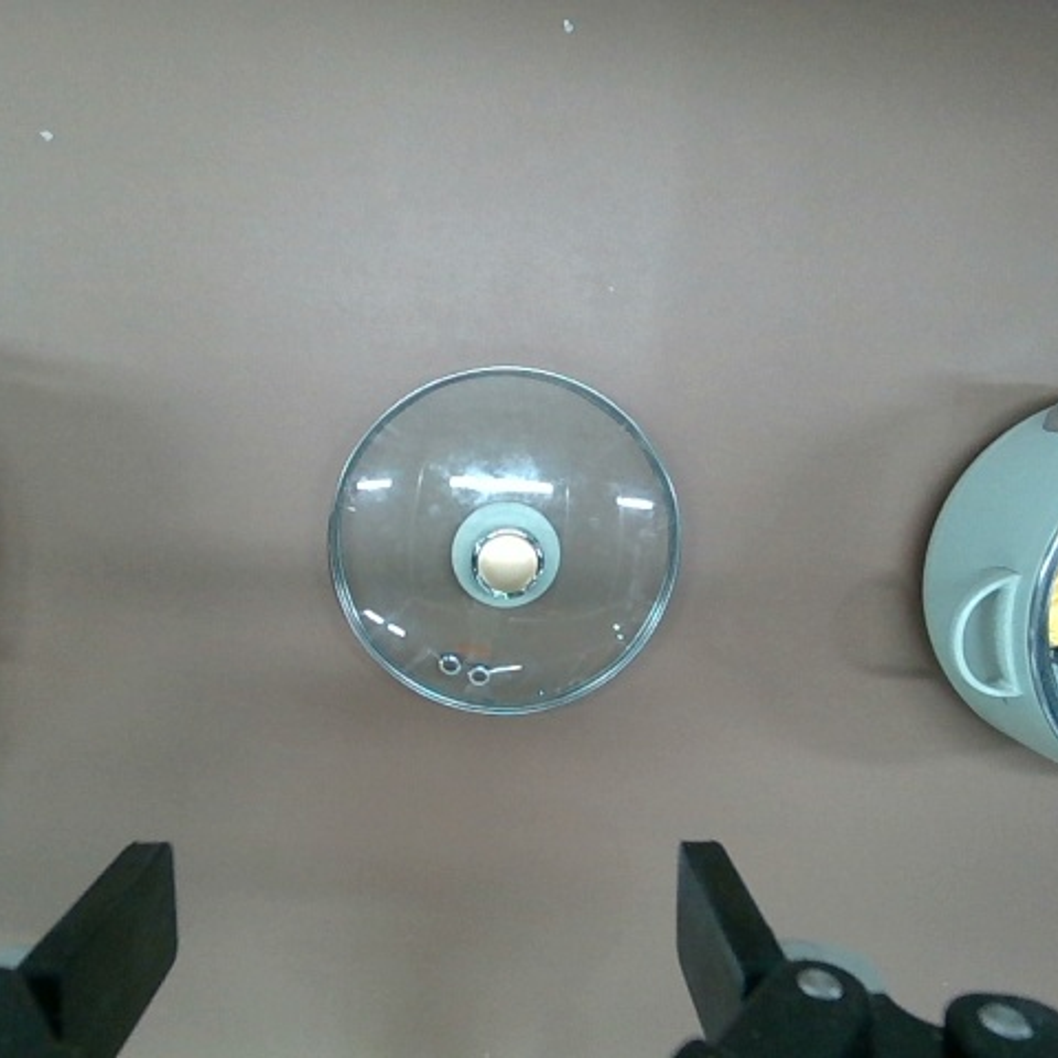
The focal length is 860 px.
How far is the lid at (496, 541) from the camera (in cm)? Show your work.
Actual size ≈ 23.6 cm
Endpoints: (331, 541), (677, 541)
Apparent size = 677 - 331 = 346 px
Distance = focal length · actual size / apparent size = 860 · 23.6 / 346 = 58.7 cm
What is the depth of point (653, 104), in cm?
54.0
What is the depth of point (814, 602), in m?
0.59
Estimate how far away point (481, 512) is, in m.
0.56
